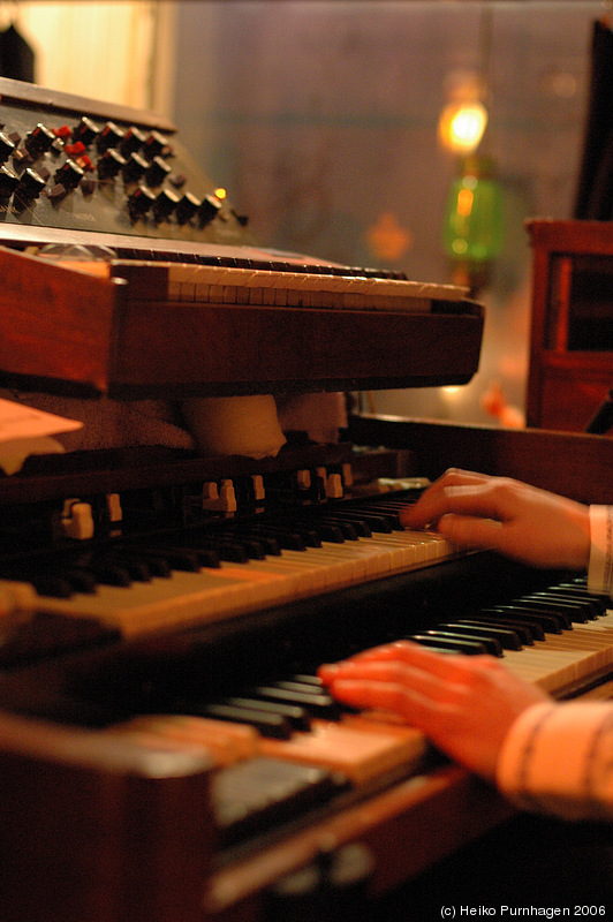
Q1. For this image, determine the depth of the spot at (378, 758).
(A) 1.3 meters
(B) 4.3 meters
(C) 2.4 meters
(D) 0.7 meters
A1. A

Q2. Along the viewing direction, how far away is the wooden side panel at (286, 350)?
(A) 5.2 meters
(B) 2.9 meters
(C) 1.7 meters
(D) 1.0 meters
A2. C

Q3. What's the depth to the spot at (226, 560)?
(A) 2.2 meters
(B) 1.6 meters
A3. B

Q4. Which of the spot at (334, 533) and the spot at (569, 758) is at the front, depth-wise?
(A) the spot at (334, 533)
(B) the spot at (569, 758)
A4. B

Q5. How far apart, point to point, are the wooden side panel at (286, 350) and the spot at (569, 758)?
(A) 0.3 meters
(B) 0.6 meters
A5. B

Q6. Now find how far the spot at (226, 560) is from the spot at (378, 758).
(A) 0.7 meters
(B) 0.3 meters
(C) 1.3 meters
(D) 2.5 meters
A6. B

